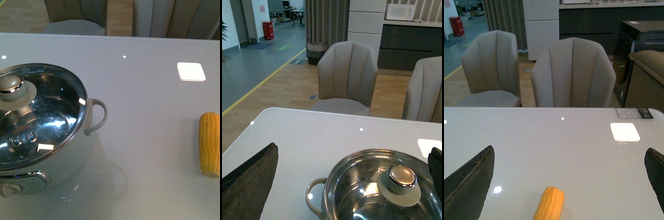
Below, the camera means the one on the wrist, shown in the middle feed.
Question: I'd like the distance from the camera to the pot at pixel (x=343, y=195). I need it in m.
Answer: 0.356 metres.

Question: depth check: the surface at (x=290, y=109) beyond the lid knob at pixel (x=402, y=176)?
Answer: Yes.

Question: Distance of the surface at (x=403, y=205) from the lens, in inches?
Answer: 10.5 inches.

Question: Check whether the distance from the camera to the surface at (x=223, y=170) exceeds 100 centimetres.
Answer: No.

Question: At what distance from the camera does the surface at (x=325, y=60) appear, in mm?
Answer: 1320 millimetres.

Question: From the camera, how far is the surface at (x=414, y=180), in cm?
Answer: 27.5 centimetres.

